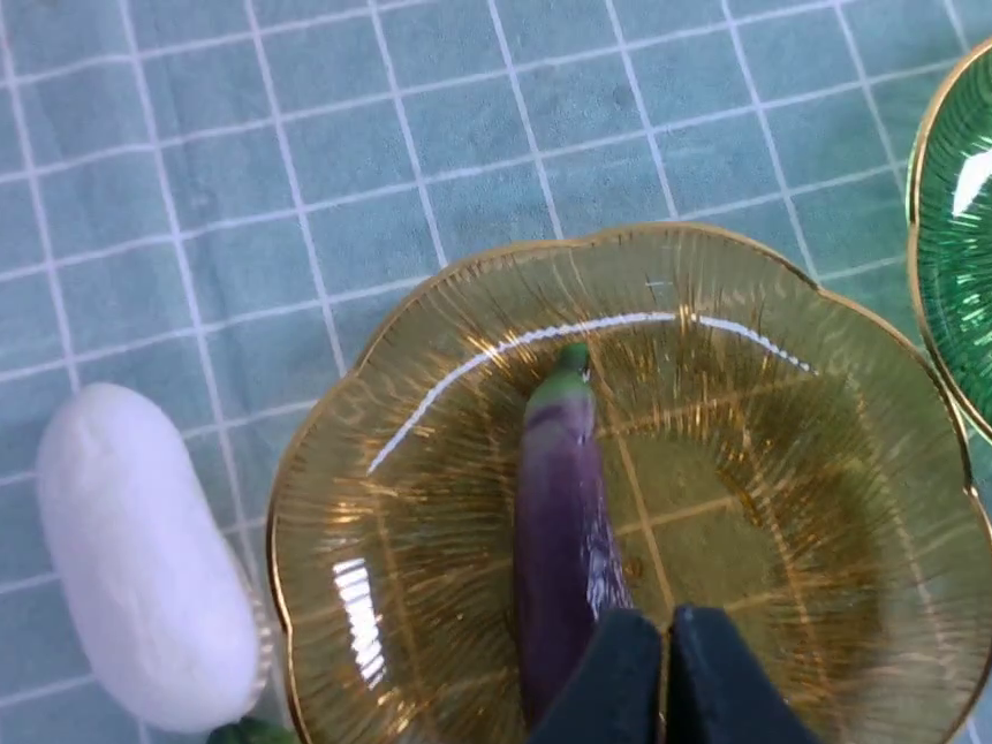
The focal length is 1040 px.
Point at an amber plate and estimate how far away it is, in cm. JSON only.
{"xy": [796, 514], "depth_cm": 40.1}
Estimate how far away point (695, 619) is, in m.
0.11
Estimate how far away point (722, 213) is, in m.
0.43
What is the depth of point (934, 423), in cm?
37.9
